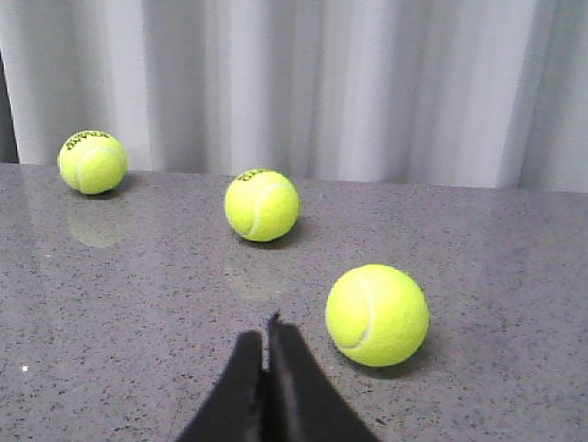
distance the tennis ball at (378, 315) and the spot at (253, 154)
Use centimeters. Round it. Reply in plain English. Straight-line distance, the tennis ball at (378, 315) to the spot at (253, 154): 35 cm.
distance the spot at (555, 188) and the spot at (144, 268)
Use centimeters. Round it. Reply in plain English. Straight-line distance, the spot at (555, 188) to the spot at (144, 268): 48 cm.
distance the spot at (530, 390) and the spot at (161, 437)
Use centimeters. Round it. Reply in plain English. Straight-line distance, the spot at (530, 390) to the spot at (161, 437): 23 cm.
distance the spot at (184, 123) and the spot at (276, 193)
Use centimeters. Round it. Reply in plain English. Straight-line distance, the spot at (184, 123) to the spot at (276, 193): 22 cm.
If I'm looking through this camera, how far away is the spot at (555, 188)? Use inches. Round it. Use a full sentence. Seen from the camera, the spot at (555, 188) lies at a depth of 28 in.
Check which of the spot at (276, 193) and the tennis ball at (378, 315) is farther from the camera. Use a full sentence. Measured from the camera, the farther of the spot at (276, 193) and the tennis ball at (378, 315) is the spot at (276, 193).
